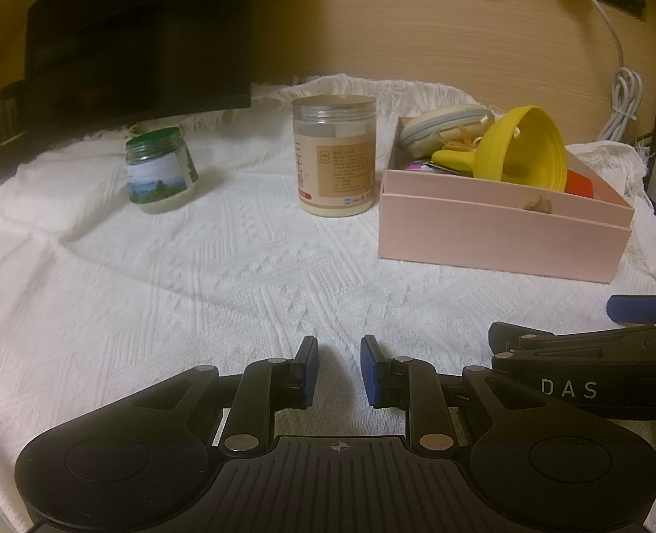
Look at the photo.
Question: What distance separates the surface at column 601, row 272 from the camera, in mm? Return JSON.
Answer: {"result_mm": 192}

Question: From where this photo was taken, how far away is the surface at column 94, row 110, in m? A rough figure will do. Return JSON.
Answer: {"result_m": 0.45}

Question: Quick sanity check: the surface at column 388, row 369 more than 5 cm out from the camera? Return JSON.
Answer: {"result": true}

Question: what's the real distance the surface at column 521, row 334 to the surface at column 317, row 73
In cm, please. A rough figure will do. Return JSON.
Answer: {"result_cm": 47}

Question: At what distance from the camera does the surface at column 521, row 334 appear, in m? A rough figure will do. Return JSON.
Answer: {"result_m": 0.13}

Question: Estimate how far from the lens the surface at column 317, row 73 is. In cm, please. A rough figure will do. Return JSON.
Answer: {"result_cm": 45}

